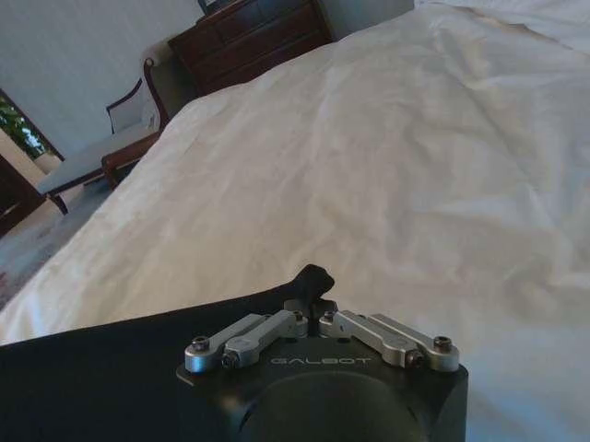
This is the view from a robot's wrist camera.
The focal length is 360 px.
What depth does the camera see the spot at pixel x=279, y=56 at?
2.71 meters
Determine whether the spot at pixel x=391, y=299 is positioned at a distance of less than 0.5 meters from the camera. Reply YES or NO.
YES
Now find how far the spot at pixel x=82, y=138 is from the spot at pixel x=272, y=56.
2.45 meters
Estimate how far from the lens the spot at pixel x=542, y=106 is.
0.44 meters
